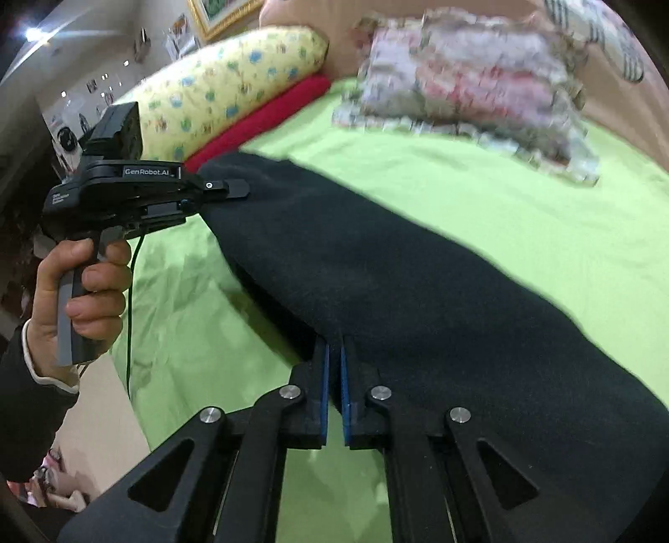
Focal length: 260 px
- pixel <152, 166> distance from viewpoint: 132 mm.
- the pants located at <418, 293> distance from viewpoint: 158 mm.
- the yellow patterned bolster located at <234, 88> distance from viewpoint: 388 mm.
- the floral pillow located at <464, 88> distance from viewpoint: 261 mm.
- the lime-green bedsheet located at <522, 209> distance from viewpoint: 217 mm.
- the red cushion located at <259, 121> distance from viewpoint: 464 mm.
